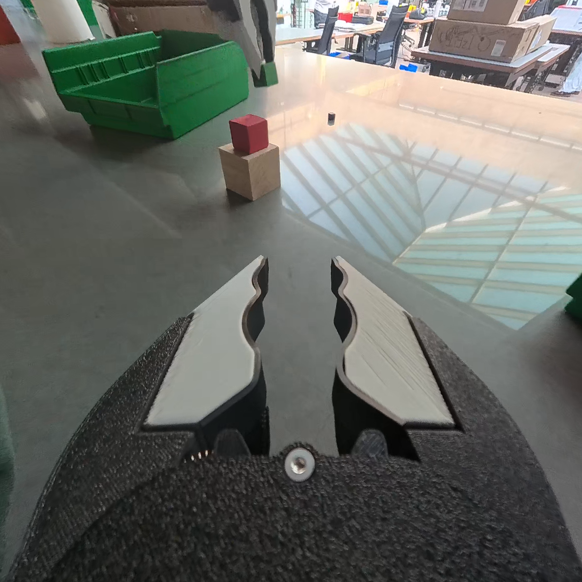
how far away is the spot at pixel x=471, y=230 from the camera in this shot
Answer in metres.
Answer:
approx. 0.296 metres
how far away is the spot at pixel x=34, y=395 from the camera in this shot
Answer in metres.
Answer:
approx. 0.190 metres
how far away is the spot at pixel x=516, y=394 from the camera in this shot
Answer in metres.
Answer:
approx. 0.180 metres
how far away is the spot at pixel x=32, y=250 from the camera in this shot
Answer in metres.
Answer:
approx. 0.285 metres
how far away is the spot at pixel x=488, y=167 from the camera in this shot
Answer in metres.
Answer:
approx. 0.391 metres
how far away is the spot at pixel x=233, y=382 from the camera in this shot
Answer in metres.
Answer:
approx. 0.072 metres
